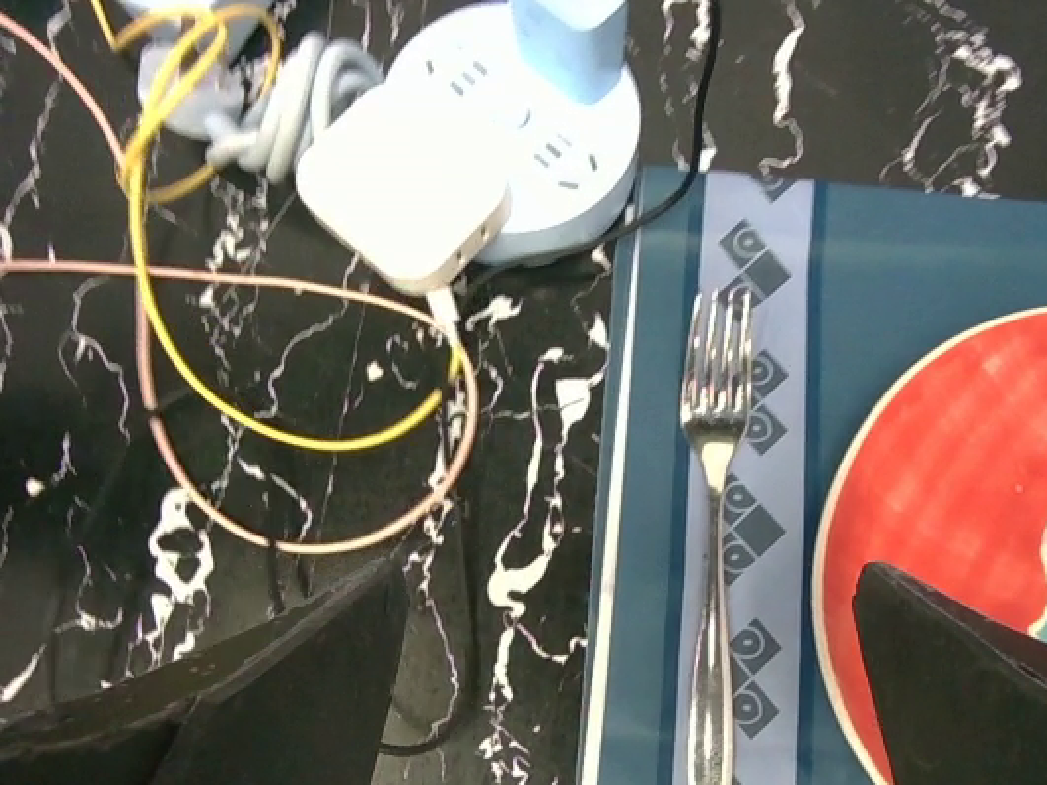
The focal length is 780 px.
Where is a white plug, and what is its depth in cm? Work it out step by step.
Pixel: (405, 178)
Edge pixels: (343, 115), (484, 244)
Size in pixels = √((484 − 343)² + (244 − 115)²) = 191 px
Real size ≈ 6.9 cm
Depth = focal length × real size ÷ size in pixels = 780 × 6.9 ÷ 191 = 28.2 cm
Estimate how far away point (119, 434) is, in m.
0.300
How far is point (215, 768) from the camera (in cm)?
8.3
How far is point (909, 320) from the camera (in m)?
0.312
